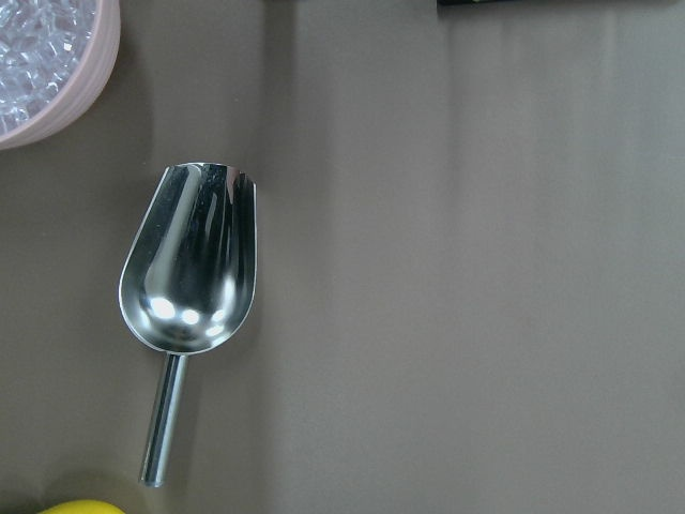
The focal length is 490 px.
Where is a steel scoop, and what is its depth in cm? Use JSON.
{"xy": [193, 268], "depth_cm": 36.7}
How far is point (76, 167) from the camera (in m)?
0.396
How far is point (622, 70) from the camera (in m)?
0.396
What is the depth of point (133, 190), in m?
0.397
